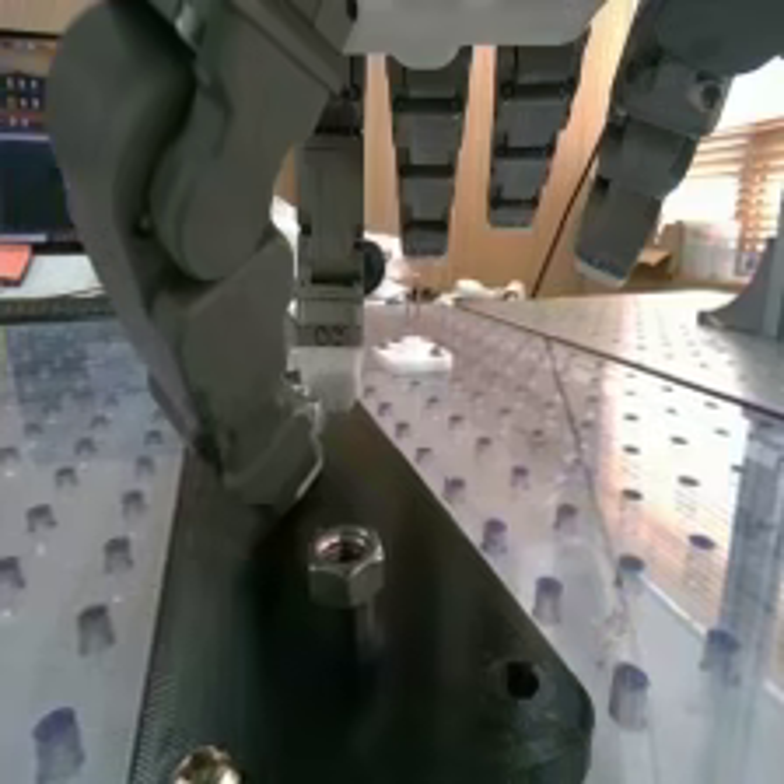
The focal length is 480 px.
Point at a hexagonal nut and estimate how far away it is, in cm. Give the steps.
Pixel: (351, 572)
Edge pixels: (309, 567), (383, 567)
Size in pixels = 383 - 309 = 74 px
Physical size ~ 1.3 cm
Distance = focal length * physical size / size in pixels = 480 * 1.3 / 74 = 8.4 cm
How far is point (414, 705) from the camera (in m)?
0.077
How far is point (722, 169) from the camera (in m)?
2.688
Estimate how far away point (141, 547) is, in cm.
12.8
